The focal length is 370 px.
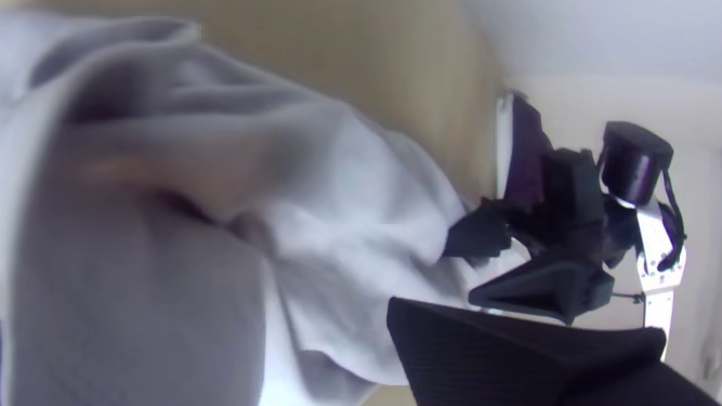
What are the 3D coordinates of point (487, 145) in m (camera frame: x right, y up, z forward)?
(0.191, 0.084, 0.531)

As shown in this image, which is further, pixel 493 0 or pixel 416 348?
pixel 493 0

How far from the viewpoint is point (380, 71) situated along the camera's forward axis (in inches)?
9.23

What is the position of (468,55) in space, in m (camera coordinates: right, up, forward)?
(0.145, 0.186, 0.444)

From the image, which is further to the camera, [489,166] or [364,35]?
[489,166]

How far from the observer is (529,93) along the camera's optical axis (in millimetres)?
1133

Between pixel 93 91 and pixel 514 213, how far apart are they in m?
0.33

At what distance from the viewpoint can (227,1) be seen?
127 mm

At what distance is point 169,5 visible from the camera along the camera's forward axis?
0.10 m

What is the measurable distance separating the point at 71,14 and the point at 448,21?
38.6 cm

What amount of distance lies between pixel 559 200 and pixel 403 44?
173mm

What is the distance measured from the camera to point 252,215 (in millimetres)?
127

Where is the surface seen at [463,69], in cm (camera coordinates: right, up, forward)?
(12.9, 15.7, 41.9)

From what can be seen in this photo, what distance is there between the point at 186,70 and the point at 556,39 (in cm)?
99.8

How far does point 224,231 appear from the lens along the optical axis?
0.12 metres

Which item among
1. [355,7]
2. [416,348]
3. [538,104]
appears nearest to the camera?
[416,348]

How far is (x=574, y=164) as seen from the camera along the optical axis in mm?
259

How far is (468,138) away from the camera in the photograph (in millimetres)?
428

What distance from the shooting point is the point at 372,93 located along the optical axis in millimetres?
226

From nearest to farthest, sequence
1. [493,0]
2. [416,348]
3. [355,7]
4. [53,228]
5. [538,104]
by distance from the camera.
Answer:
[53,228] < [416,348] < [355,7] < [493,0] < [538,104]

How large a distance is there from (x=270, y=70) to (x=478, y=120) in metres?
0.39

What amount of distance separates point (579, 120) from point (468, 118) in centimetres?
89.7
